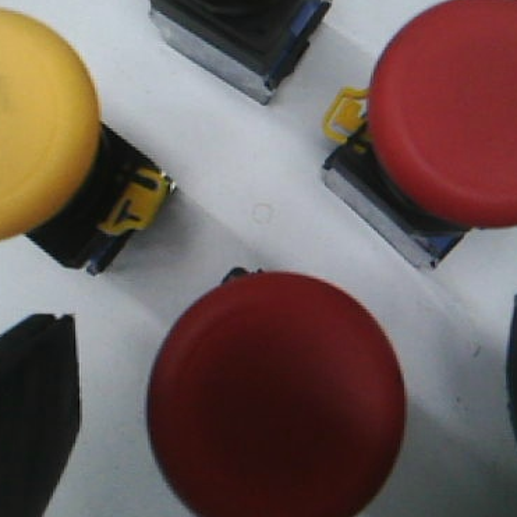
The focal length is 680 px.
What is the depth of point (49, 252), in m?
0.15
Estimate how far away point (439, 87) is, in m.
0.11
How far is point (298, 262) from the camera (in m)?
0.18
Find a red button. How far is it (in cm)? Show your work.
Position in the image: (278, 396)
Opposite edges: (148, 407), (404, 407)
Span in the image = 404 - 148 = 256 px
True span ≈ 3.8 cm
Depth = focal length × true span / span in the image = 680 × 3.8 / 256 = 10.1 cm
